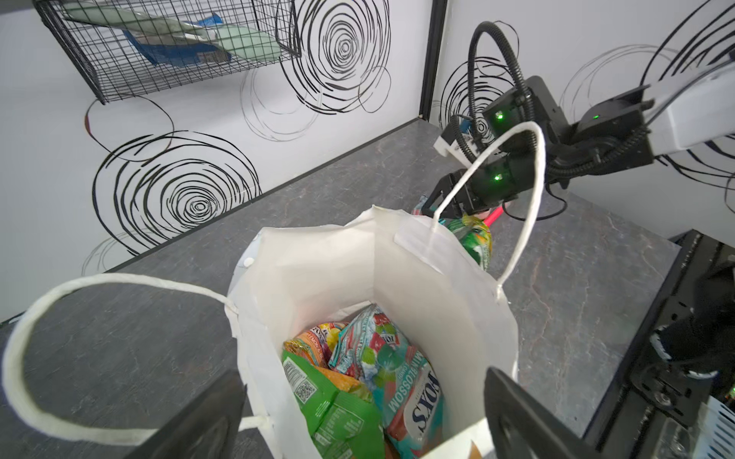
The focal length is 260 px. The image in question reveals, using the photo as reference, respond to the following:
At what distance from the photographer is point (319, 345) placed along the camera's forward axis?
317 millimetres

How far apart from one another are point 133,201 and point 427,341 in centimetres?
62.0

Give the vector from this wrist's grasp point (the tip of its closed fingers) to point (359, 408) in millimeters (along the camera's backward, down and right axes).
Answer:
(-124, 88, -4)

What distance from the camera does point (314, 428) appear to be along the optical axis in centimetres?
22.3

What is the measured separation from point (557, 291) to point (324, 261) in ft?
1.429

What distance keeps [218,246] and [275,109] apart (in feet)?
1.062

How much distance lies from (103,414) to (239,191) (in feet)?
1.475

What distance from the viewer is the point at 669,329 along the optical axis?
0.381 metres

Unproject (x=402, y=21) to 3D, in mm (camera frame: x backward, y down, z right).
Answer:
(-688, -533, 101)

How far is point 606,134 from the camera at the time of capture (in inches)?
10.61

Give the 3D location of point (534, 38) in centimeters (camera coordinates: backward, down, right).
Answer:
(-59.5, -42.5, 39.2)

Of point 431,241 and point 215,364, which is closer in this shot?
point 431,241

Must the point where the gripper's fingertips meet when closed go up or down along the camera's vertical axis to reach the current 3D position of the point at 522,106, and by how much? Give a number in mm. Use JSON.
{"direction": "up", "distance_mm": 193}

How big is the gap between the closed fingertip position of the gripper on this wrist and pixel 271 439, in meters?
0.091

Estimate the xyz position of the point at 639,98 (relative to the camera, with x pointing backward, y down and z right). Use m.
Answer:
(-0.262, -0.130, 0.279)

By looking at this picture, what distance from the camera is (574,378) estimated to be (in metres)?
0.374

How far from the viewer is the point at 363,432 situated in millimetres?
209

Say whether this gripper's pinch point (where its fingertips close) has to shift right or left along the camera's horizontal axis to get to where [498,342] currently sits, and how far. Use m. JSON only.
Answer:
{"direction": "right", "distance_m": 0.093}

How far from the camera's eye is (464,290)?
0.718ft

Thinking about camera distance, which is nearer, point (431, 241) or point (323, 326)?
point (431, 241)

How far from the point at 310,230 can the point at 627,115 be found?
328 millimetres

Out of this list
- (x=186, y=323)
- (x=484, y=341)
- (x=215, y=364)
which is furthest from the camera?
(x=186, y=323)

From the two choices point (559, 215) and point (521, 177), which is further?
point (559, 215)

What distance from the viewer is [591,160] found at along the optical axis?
27.9 cm

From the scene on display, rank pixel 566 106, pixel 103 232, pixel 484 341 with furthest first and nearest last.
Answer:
pixel 566 106 > pixel 103 232 > pixel 484 341

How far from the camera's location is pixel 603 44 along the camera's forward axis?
0.513 meters

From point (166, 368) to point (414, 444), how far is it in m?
0.393
